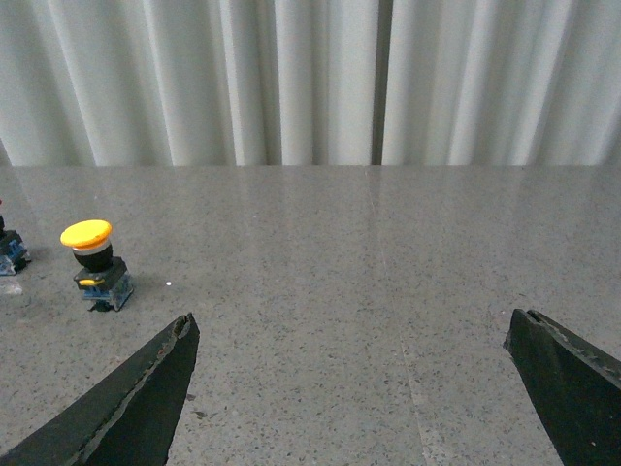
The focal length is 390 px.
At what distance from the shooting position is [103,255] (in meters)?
0.32

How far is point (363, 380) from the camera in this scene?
0.913 ft

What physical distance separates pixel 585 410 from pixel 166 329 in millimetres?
90

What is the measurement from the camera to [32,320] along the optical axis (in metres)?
0.33

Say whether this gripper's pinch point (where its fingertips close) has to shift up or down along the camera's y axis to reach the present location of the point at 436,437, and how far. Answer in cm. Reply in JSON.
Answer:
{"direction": "down", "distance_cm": 10.3}

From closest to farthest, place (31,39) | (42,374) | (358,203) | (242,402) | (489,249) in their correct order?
(242,402)
(42,374)
(489,249)
(358,203)
(31,39)

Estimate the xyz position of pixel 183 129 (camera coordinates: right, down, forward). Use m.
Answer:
(-0.222, -0.188, 0.670)

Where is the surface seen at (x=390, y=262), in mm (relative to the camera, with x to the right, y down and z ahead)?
(83, 26, 407)

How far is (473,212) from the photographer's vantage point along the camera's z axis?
50.8 cm

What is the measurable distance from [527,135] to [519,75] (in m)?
0.10

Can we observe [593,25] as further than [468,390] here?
Yes

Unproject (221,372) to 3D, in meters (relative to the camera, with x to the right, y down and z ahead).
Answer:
(-0.066, 0.100, 0.286)

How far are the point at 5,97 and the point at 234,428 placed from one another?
2.317 feet

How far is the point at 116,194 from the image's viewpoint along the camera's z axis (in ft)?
1.88

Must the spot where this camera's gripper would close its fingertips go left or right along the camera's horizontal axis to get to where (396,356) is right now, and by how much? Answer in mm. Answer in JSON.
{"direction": "right", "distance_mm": 58}

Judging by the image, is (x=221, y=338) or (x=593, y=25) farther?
(x=593, y=25)

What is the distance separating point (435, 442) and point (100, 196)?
0.54 meters

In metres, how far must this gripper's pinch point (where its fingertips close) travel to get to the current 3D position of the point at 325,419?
0.18

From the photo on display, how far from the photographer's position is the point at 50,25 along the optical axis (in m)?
0.60

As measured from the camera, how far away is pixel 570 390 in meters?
0.08

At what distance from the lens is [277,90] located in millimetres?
649

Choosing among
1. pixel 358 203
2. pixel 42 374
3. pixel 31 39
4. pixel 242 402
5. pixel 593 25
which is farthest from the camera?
pixel 31 39

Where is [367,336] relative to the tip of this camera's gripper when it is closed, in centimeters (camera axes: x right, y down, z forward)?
(3.8, 5.8, 21.5)

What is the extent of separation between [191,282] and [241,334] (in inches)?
3.71

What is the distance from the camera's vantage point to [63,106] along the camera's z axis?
0.68 m

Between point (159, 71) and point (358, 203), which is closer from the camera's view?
point (358, 203)

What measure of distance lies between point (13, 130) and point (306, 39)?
0.53 m
